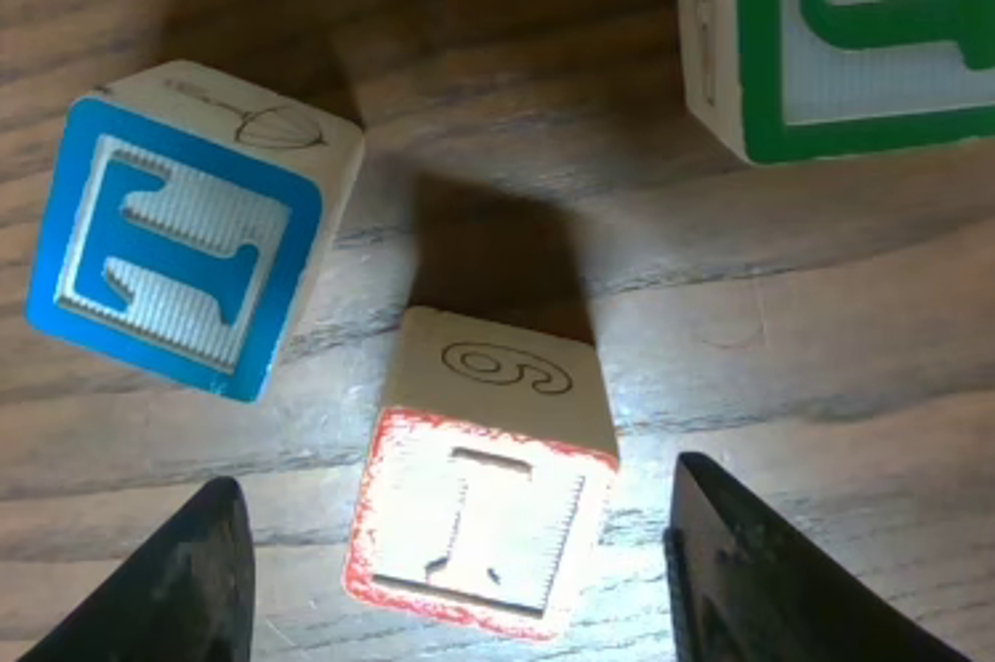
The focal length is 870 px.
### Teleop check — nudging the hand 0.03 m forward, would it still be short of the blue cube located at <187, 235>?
No

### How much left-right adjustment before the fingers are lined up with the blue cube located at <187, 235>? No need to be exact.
Left 1 in

